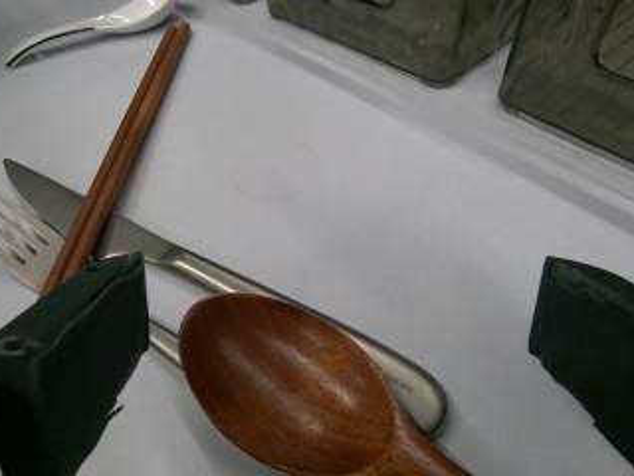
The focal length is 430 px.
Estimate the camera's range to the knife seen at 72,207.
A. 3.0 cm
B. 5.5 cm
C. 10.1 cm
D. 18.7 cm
D
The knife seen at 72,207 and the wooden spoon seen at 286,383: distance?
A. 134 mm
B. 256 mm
A
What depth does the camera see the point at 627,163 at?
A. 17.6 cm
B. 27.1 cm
A
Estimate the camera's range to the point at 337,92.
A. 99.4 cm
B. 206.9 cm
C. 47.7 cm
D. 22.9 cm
D
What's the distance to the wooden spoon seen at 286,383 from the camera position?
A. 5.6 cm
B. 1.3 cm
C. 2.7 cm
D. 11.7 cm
D
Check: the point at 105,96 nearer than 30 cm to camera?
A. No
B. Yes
B
